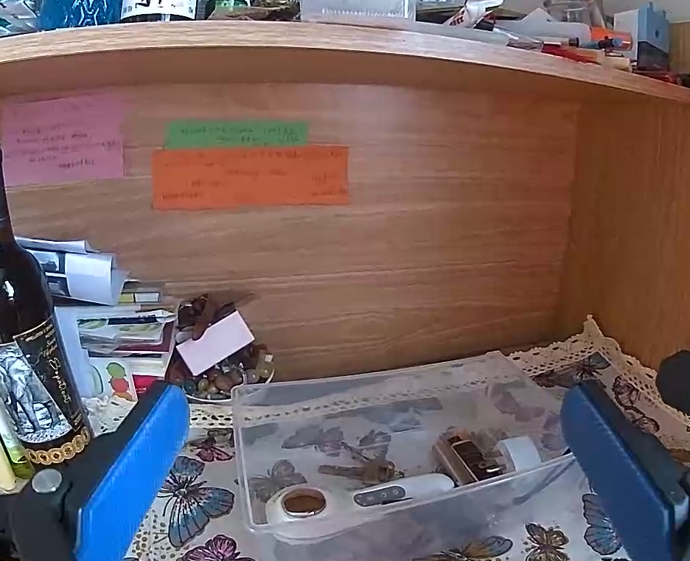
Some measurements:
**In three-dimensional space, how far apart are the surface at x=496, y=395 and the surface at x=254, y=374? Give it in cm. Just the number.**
26.2

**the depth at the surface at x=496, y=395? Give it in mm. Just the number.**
475

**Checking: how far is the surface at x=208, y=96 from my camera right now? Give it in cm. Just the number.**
40.7

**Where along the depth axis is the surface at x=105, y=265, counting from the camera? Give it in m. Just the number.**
0.323

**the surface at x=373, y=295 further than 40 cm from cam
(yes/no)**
yes

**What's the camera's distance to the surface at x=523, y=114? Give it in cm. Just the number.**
49.7

